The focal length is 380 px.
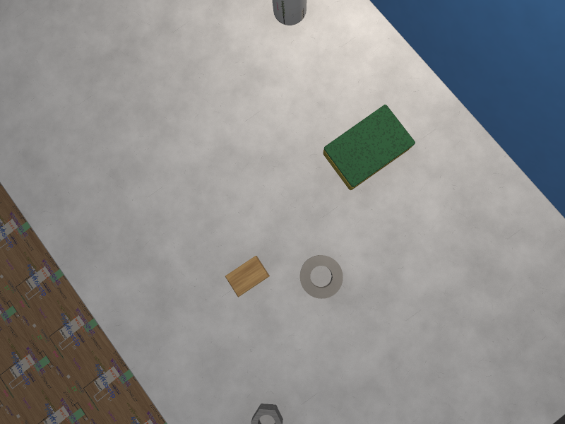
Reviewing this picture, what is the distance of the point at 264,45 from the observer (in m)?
0.617

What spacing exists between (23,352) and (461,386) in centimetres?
160.7

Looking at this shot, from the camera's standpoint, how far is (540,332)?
0.551 metres

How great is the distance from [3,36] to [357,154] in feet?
2.021

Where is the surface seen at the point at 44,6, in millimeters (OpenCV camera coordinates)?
(-399, -345, 645)

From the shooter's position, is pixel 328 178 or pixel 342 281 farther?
pixel 328 178

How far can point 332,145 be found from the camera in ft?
1.840

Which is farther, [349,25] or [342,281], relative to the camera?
[349,25]

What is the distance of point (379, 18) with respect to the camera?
0.612 metres

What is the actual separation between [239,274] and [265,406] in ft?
0.627

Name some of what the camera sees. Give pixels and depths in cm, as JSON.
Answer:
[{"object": "sponge", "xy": [368, 147], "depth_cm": 55.8}, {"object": "block", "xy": [247, 275], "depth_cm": 55.9}]

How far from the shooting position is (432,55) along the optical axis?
1.094 meters

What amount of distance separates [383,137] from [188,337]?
41.2cm

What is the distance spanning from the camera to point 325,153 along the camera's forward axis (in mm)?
575

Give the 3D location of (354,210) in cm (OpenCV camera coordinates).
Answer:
(10.9, -0.3, 58.3)

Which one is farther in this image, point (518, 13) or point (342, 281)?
point (518, 13)

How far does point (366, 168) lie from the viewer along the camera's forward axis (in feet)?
1.821

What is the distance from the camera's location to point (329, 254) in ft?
1.896
